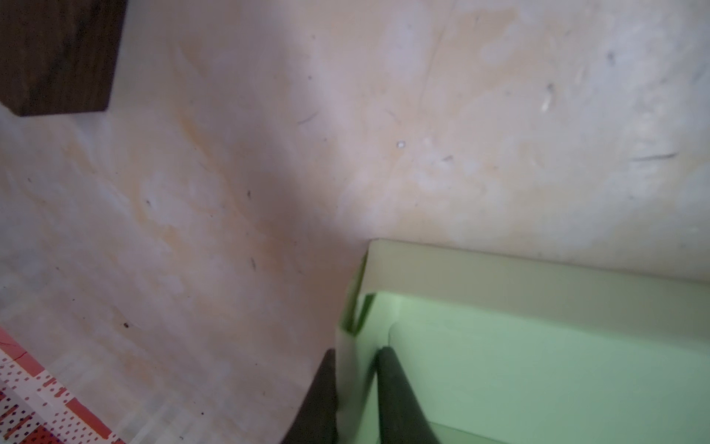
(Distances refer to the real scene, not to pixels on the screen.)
distance pixel (270, 326) to pixel (218, 293) ... 1.3 in
pixel (73, 360) observed depth ... 9.1 in
deeper of pixel (203, 378) and pixel (260, 120) ... Pixel (203, 378)
